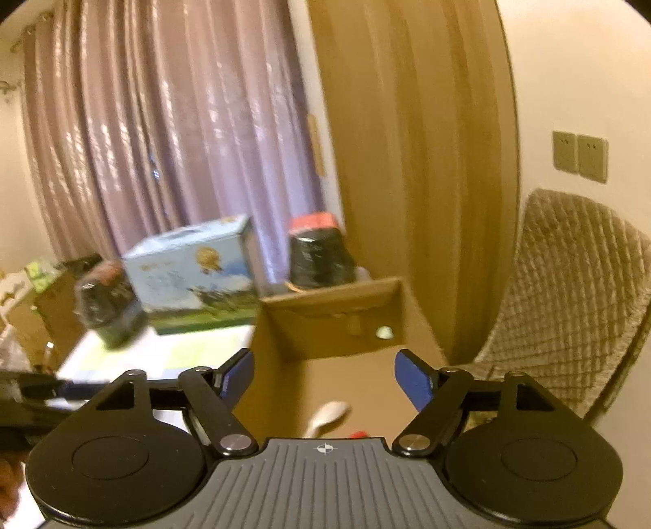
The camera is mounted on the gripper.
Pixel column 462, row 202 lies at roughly 694 mm from the camera.
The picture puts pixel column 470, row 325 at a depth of 880 mm.
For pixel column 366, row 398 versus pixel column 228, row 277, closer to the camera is pixel column 366, row 398.
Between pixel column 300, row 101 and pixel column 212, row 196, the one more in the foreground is pixel column 300, row 101.
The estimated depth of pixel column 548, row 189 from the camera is 532 mm.
